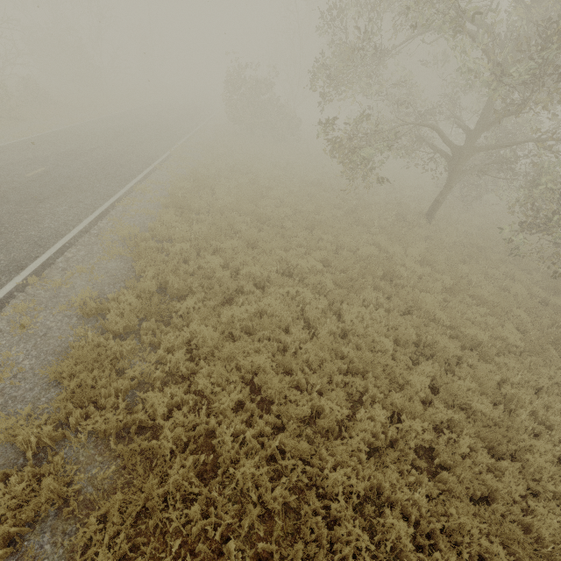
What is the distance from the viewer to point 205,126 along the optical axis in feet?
86.5

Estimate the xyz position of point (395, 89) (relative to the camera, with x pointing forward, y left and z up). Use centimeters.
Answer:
(2655, -1091, 1804)

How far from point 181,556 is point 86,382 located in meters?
3.05

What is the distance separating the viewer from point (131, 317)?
6.28 m

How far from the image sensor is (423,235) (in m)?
13.3

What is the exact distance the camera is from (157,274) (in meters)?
7.89

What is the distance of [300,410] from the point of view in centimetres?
546

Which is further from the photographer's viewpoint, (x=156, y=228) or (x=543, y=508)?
(x=156, y=228)

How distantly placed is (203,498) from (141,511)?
88cm

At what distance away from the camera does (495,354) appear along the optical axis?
25.5 ft

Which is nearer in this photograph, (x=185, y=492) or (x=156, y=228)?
(x=185, y=492)

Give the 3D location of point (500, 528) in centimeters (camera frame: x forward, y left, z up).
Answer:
(432, -338, -381)

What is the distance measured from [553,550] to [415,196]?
56.1 feet

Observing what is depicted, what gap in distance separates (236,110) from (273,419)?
80.0 feet

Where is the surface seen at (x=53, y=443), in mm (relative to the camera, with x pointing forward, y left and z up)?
(4344, 3523, -2518)

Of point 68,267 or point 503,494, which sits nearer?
point 503,494

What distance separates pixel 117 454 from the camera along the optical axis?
14.8 ft

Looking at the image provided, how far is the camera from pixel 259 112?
2397 centimetres

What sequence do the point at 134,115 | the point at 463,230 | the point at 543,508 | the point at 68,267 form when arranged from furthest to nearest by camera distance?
the point at 134,115 → the point at 463,230 → the point at 68,267 → the point at 543,508

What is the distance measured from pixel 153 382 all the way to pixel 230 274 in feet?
12.1

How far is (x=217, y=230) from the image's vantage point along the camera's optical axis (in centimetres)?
966

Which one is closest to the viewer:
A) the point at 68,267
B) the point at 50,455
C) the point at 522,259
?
the point at 50,455

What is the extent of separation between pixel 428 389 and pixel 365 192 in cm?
1395
